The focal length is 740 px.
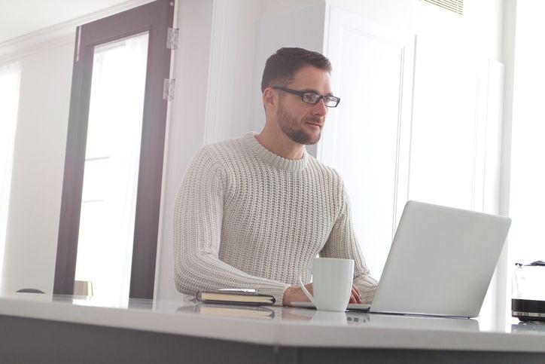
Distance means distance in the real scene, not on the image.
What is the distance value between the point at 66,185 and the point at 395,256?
305 cm

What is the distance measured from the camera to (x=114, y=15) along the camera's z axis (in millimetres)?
4008

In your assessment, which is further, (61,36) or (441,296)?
(61,36)

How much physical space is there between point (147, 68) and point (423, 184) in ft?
4.97

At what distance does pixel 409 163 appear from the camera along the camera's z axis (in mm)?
3654

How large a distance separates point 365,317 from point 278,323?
1.71 ft

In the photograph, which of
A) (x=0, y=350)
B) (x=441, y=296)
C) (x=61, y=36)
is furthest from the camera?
(x=61, y=36)

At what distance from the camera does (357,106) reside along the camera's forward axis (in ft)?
11.3

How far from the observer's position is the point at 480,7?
13.8 ft

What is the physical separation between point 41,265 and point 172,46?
107 inches

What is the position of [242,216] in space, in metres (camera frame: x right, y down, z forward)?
(-0.09, 0.10, 2.24)

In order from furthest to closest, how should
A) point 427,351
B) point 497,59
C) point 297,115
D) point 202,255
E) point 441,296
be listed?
point 497,59 > point 297,115 > point 202,255 > point 441,296 > point 427,351

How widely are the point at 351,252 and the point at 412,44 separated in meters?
1.72

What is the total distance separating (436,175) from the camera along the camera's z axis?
3799 millimetres

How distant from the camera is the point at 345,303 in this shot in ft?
4.59

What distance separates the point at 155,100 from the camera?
3715mm

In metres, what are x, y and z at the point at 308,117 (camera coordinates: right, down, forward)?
(0.11, -0.20, 2.34)

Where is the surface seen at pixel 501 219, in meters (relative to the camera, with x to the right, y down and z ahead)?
(0.51, 0.08, 1.64)

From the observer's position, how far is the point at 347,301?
55.2 inches

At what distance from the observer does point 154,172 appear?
3686 mm

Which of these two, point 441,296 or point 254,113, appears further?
point 254,113

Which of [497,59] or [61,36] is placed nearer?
[497,59]

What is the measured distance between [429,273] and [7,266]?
518 cm
